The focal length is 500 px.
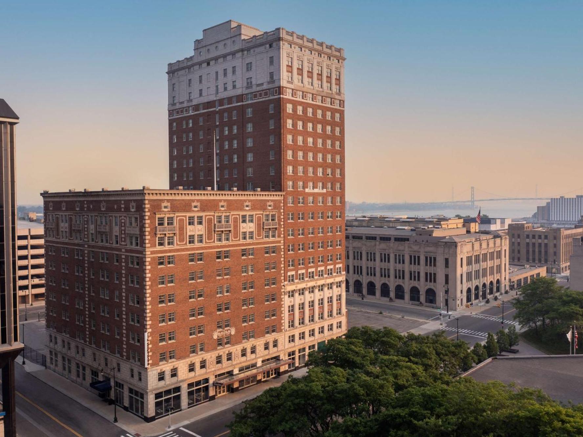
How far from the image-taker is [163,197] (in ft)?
220

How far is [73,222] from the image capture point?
3134 inches

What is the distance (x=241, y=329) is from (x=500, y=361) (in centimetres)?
3695

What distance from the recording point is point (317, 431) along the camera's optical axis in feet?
156

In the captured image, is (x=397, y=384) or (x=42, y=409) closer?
(x=397, y=384)

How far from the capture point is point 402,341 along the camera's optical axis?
6703 centimetres

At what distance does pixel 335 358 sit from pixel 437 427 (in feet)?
81.7

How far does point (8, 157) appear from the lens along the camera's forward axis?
56367 millimetres

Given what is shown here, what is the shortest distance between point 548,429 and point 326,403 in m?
20.1

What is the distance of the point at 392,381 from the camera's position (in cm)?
4921

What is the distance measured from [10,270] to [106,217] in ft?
59.0

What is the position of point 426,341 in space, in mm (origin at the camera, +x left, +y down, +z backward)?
(-17549, 15943, -64631)

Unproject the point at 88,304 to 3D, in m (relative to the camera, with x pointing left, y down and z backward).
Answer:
(30.84, 13.12, -76.14)

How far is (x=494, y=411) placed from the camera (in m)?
38.8

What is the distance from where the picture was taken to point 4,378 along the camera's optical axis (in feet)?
180

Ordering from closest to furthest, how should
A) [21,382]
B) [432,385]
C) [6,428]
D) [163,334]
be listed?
[432,385]
[6,428]
[163,334]
[21,382]

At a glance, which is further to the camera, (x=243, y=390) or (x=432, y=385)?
(x=243, y=390)

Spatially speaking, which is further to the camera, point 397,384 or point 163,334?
point 163,334

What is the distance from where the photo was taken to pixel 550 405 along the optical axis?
38.3 metres

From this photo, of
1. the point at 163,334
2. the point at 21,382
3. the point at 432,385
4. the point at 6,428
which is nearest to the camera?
the point at 432,385

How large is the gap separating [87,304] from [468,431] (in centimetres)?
5886

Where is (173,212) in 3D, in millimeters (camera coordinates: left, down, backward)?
(16021, -819, -68234)

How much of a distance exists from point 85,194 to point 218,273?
2411 cm
